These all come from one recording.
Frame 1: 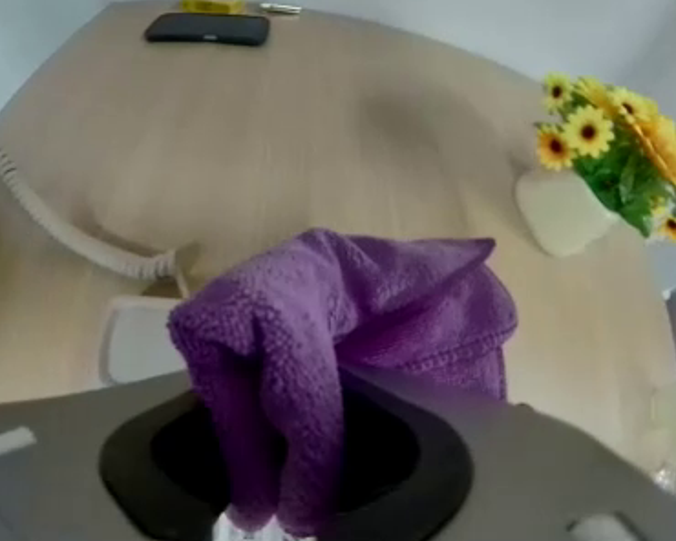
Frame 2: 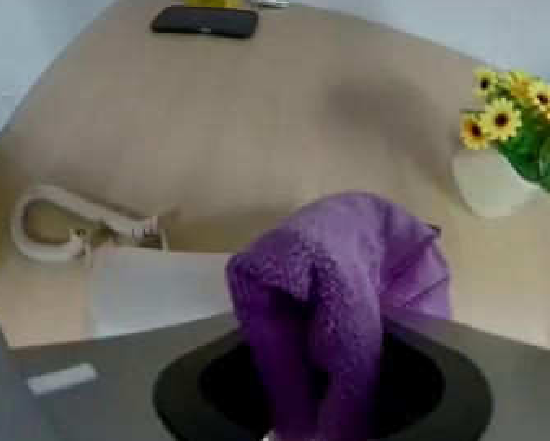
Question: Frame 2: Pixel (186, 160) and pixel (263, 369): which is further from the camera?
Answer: Pixel (186, 160).

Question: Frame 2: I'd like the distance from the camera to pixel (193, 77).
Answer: ~296 mm.

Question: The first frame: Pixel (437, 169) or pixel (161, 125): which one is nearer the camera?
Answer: Pixel (161, 125).

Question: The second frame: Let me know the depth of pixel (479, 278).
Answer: ~222 mm.

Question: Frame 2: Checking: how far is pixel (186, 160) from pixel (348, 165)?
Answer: ~174 mm.

